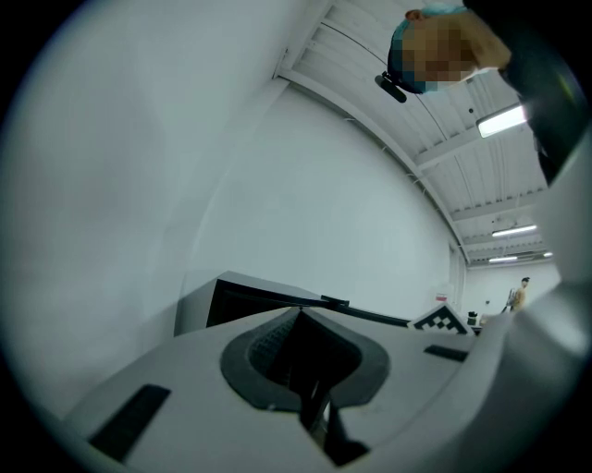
Q: How far into the scene is the spot at pixel column 216, row 159, counting from the camera? (in m) A rough figure will do.
A: 0.65 meters.
Q: what's the real distance the spot at pixel column 235, row 136 to the spot at pixel column 271, row 174
(in m) A rough figure will do.
A: 0.34 meters.
Q: Determine whether the spot at pixel column 271, row 174 is positioned at a distance of less than 0.5 meters from the camera. Answer yes or no.
A: No.
Q: Looking at this photo, is the spot at pixel column 234, row 279 or the spot at pixel column 396, row 291 farther from where the picture was taken?
A: The spot at pixel column 396, row 291.
Q: camera to the spot at pixel column 259, row 202 distance pls
(in m) A rough figure will do.
A: 0.74 meters.
Q: depth of the spot at pixel column 205, row 303
(in m) A rough figure will do.
A: 0.58 meters.
Q: Depth to the spot at pixel column 235, row 136, please. (in m) A rough figure will do.
A: 0.71 meters.
